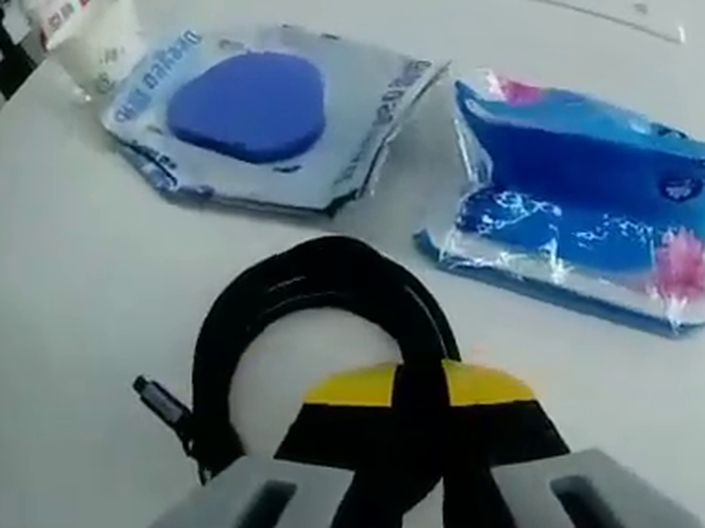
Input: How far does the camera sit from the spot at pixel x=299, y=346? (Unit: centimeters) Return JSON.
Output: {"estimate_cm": 14.9}
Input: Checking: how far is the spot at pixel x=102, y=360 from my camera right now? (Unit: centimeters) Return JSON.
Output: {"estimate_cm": 16.2}
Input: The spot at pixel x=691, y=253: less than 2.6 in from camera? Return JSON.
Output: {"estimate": false}
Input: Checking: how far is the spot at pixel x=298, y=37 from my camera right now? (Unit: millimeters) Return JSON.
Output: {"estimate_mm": 214}
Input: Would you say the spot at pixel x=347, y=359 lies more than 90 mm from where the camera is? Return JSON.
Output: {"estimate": true}
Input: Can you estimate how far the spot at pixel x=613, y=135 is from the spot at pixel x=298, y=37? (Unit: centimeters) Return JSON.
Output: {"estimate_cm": 19.2}
